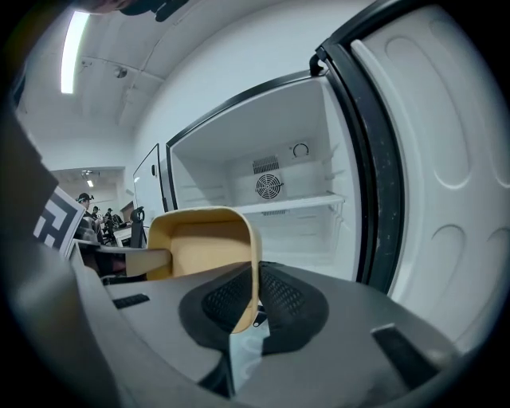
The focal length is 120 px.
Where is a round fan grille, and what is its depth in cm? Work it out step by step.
Pixel: (265, 186)
Opposite edges: (259, 177), (277, 195)
Size in the image = sqrt((277 - 259)^2 + (195 - 177)^2) = 25 px
Real size: about 8.4 cm
Distance from the camera = focal length * real size / size in the image = 120 * 8.4 / 25 = 40.3 cm
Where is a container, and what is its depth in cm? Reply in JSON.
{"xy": [202, 247], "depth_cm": 14.8}
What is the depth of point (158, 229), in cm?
14.8
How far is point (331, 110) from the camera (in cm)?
13.4
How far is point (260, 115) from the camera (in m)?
0.209
